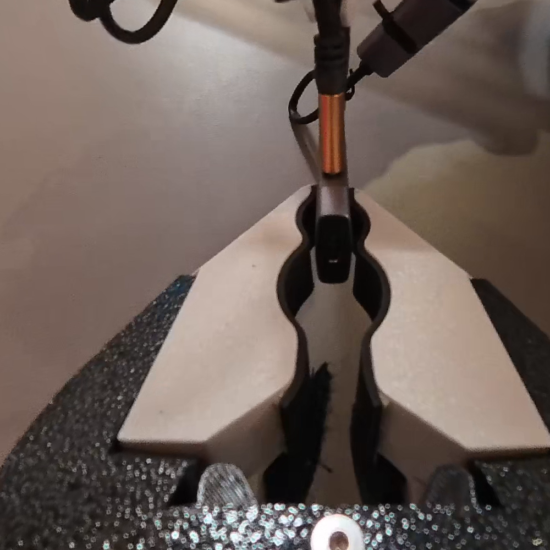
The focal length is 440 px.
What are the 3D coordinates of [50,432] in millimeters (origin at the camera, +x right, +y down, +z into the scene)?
(-32, 22, 72)

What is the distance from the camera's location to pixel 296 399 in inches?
2.89

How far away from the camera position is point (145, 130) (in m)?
0.226

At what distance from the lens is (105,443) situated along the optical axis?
7.0 cm

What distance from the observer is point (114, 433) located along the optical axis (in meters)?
0.071

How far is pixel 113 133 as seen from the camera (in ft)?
0.736

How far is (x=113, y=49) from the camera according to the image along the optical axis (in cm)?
24.5

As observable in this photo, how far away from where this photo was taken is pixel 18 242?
20.2cm

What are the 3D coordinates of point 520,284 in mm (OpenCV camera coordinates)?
(119, 4, 200)

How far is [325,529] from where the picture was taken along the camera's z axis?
5.4 cm

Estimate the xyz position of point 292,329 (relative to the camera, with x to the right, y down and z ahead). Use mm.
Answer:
(4, 10, 84)

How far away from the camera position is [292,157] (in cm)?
22.3
